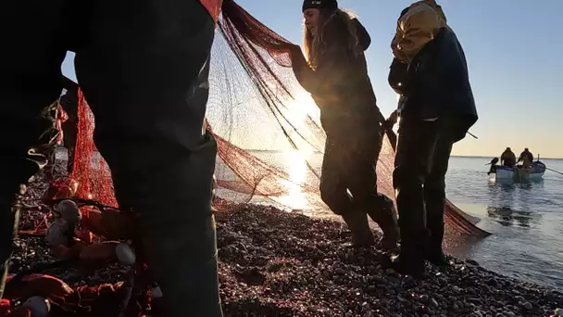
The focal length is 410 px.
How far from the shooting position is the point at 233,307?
2373 mm

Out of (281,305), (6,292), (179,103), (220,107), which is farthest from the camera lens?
(220,107)

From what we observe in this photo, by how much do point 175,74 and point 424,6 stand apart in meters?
3.35

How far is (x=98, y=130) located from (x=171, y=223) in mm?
322

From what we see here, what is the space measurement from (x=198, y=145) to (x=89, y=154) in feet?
6.45

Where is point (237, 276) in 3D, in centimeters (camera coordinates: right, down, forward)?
(-34, 91, 318)

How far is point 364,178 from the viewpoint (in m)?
4.46

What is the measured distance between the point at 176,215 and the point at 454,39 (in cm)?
359

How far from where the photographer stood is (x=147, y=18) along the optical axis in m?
1.00

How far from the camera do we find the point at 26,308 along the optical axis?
1364 millimetres

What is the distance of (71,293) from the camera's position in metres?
1.61

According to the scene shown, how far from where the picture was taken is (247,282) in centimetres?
310

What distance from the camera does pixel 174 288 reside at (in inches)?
43.6

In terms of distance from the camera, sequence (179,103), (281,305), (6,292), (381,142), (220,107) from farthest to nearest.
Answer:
(381,142)
(220,107)
(281,305)
(6,292)
(179,103)

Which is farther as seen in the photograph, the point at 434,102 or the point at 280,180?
the point at 280,180

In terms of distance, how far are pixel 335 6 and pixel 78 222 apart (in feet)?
11.5

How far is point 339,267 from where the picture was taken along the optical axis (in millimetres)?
3689

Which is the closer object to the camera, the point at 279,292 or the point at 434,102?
the point at 279,292

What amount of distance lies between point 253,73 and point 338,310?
2031mm

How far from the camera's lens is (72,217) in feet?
5.46

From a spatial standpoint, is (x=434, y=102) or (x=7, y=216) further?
(x=434, y=102)

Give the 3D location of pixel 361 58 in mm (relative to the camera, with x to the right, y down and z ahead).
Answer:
(852, -1059, 4410)

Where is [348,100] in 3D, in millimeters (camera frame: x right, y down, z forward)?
(701, -604, 4324)
